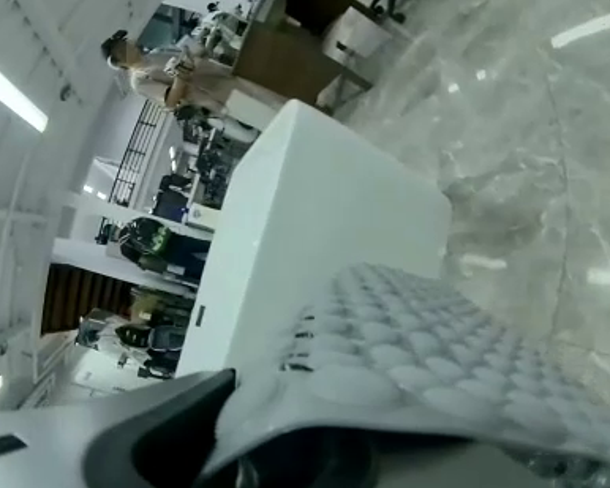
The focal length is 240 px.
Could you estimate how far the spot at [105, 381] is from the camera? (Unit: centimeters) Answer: Around 333.2 cm.
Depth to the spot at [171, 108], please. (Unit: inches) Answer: About 50.5 in.
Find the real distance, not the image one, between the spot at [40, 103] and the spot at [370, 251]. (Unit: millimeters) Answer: Somewhere around 3581 mm.
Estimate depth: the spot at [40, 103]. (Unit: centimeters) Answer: Depth: 140.8 cm.
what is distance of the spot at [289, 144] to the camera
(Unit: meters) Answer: 0.461 m or so.
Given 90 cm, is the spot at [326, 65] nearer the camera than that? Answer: no
